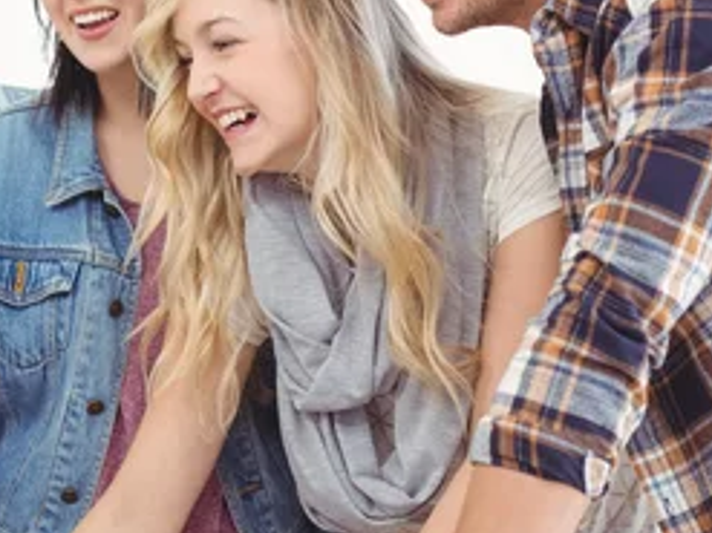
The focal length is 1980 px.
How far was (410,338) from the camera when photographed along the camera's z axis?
1.72 meters

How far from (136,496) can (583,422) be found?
638 millimetres

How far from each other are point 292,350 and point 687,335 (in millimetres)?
445

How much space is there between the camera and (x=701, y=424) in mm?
1443

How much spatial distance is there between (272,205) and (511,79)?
2.97m

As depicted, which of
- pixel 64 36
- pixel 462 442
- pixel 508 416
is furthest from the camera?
pixel 64 36

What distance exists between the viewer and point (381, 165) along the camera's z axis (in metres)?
1.75

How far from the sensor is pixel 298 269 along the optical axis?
180 cm

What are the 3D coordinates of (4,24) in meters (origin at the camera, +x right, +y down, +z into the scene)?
(-0.80, -0.55, 4.49)

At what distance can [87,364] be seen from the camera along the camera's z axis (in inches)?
77.1

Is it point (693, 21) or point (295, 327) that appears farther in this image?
point (295, 327)

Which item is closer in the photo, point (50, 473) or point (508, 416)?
point (508, 416)

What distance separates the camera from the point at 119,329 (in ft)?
6.45

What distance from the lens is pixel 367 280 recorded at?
177 centimetres

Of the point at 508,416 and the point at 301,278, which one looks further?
the point at 301,278

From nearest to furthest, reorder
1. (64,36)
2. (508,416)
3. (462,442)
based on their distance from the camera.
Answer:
1. (508,416)
2. (462,442)
3. (64,36)

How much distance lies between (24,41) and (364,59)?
281 centimetres

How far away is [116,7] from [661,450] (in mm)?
830

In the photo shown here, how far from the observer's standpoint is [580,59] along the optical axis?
154 centimetres

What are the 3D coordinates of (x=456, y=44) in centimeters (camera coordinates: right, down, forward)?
(24, -52, 468)

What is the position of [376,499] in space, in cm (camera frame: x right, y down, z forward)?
(2, 20, 171)

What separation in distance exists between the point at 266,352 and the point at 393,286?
8.8 inches

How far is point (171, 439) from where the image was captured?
1819mm
